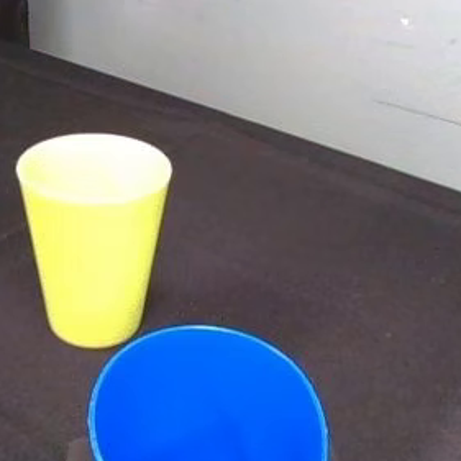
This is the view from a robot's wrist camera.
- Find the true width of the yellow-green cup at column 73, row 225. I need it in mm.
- 53 millimeters
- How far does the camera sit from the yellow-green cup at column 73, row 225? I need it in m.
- 0.250 meters
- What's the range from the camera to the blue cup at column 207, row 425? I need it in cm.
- 18.4 centimeters
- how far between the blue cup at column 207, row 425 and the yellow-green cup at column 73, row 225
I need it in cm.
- 10.1 centimeters
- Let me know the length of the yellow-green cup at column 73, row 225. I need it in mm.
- 94 millimeters
